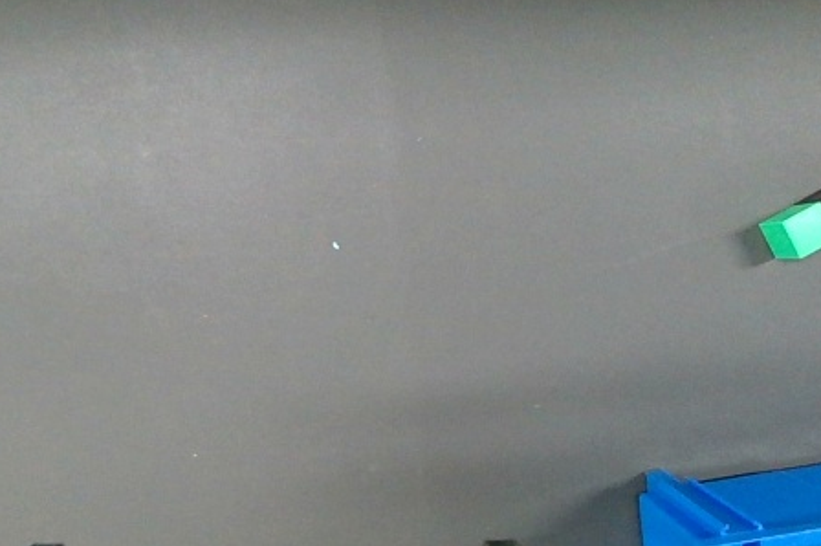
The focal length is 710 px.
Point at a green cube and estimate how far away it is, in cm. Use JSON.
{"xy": [799, 229], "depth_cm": 57.8}
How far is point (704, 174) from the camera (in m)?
0.609
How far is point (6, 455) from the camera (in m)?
0.635
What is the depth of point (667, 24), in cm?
59.2
